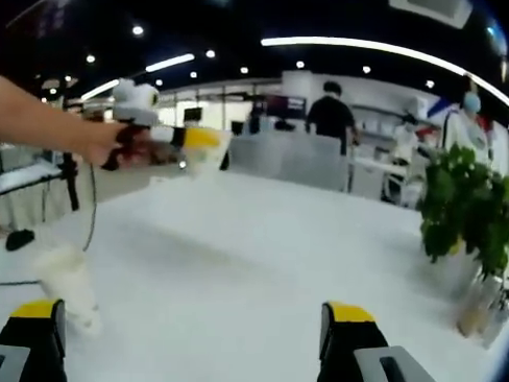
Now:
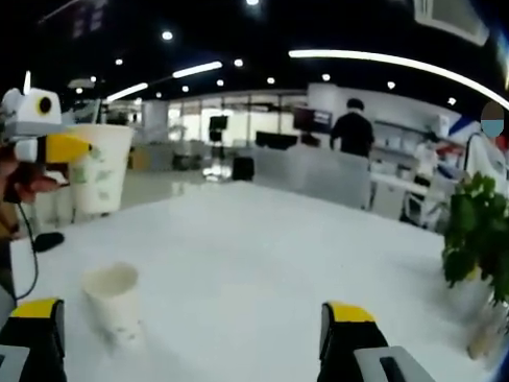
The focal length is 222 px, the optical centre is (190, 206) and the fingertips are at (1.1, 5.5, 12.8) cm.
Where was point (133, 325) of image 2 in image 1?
[90, 312]
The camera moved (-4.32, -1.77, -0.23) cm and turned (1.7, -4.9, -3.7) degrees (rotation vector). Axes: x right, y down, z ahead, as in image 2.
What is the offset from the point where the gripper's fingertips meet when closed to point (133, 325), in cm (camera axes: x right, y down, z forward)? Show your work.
Same point in image 1: (90, 312)
Lens distortion: too large to triangulate
Depth ≈ 24.2 cm
Right of the camera ≈ -7.2 cm
Down from the camera ≈ 14.9 cm
Offset = (right, down, depth) - fingertips = (-7.2, 14.9, 24.2) - (1.1, 5.5, 12.8) = (-8.3, 9.4, 11.4) cm
Would the fingertips close on that exact spot? no
